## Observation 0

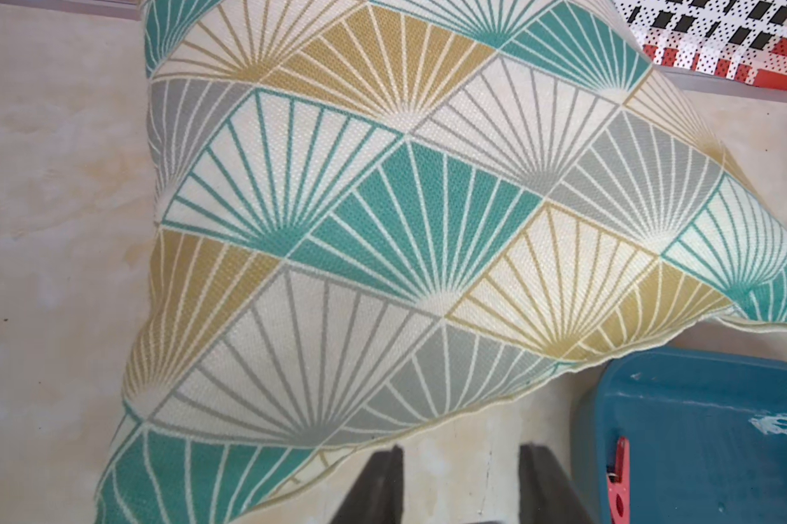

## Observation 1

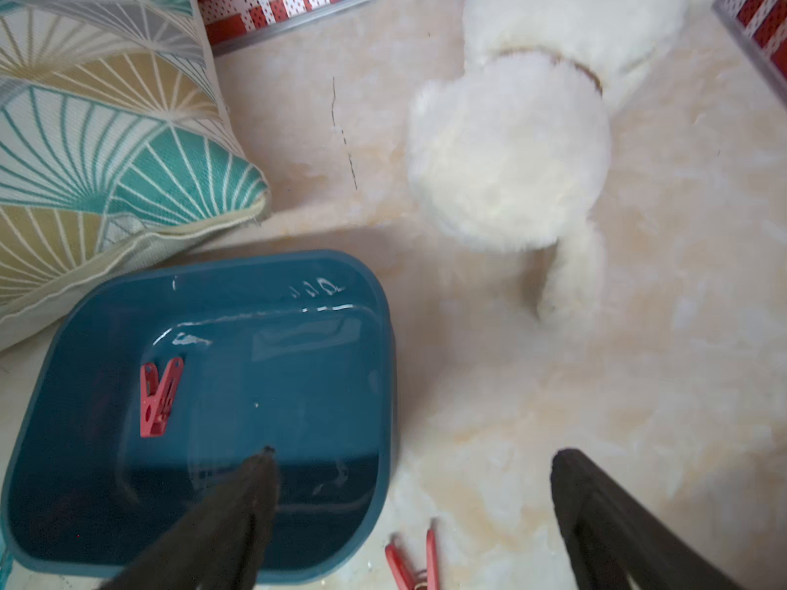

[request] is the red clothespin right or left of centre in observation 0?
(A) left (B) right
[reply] (B)
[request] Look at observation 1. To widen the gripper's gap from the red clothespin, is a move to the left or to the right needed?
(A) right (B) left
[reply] (A)
